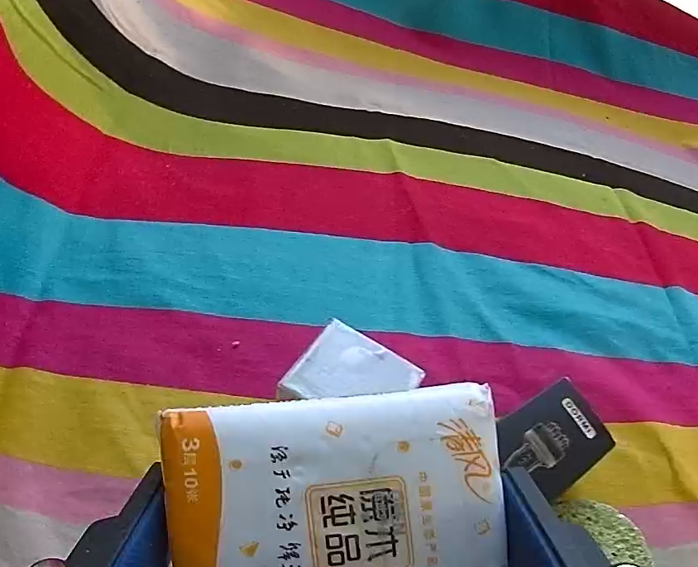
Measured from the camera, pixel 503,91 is 468 mm away.
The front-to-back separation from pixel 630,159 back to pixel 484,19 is 65 mm.
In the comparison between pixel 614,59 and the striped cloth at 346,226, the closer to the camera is the striped cloth at 346,226.
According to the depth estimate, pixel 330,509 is 92 mm from the camera.
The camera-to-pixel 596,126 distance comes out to 461 mm.
